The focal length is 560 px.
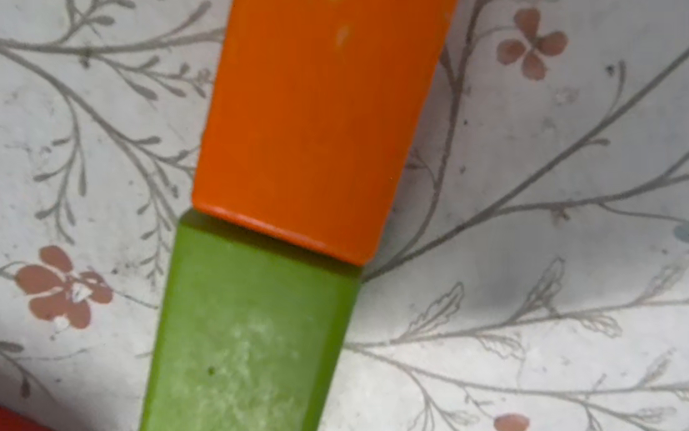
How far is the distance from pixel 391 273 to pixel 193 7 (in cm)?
6.2

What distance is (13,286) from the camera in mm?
136

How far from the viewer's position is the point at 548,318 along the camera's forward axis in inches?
4.62

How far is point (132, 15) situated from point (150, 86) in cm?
1.2

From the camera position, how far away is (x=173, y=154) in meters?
0.120

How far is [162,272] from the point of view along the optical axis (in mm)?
129

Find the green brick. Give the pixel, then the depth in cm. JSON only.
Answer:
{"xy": [238, 395], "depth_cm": 10.0}

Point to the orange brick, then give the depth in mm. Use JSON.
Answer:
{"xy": [346, 5], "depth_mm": 78}

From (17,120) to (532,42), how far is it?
10.2 centimetres

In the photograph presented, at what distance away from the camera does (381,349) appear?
126mm

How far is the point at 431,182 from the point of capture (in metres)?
0.113

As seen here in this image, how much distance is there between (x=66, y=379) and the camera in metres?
0.142

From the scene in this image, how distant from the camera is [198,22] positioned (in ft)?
0.365

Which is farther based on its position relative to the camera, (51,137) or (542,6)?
(51,137)

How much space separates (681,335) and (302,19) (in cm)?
10.0

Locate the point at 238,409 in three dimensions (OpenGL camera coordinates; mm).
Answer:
(-17, -31, -101)

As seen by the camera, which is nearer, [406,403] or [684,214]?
[684,214]

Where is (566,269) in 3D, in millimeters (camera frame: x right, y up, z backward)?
(48, -11, -113)
